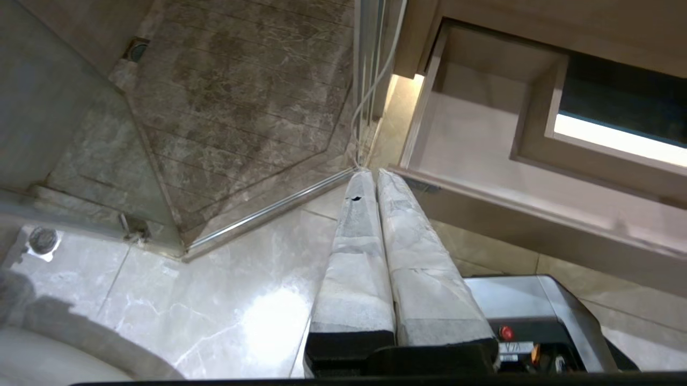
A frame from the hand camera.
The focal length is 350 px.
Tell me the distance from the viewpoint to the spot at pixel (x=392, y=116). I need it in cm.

Approximately 106.5 centimeters.

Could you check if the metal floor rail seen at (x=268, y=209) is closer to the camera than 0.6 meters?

No

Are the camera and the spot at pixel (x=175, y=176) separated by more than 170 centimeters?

No

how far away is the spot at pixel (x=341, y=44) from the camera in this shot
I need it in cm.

The depth is 111.7 centimeters.

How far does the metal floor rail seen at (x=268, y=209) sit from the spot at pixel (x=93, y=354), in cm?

They're about 57.7 centimeters apart.

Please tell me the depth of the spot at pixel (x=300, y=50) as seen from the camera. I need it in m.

It's about 1.110 meters away.

